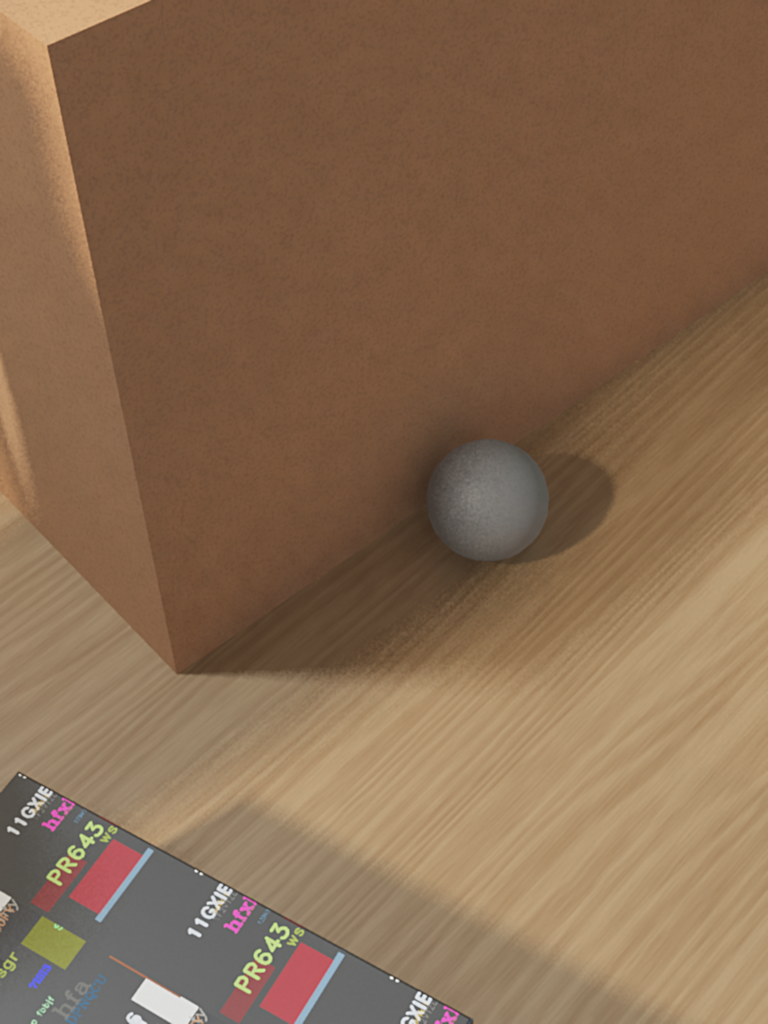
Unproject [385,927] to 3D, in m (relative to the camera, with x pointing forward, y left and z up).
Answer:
(0.408, 0.000, -0.114)

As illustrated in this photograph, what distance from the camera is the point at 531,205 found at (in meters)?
0.45

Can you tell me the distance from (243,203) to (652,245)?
7.76 inches

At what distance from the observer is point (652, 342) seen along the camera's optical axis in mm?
556

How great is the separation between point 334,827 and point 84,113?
0.705ft

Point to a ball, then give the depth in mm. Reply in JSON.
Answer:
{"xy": [487, 500], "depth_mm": 464}

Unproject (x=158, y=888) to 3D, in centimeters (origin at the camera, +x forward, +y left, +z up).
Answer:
(34.2, 5.2, -8.7)

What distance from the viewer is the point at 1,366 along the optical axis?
438 millimetres

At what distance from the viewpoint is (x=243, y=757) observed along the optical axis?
445 millimetres

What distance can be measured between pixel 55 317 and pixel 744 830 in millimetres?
239

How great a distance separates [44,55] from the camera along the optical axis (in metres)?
0.30

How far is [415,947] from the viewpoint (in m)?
0.40

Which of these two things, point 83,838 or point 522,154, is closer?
point 83,838

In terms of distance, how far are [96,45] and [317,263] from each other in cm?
10.3

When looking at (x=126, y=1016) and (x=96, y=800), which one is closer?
(x=126, y=1016)

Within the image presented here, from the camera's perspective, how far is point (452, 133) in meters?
0.40

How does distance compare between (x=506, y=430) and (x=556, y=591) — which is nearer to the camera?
(x=556, y=591)

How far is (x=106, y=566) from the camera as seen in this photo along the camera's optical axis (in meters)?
0.46
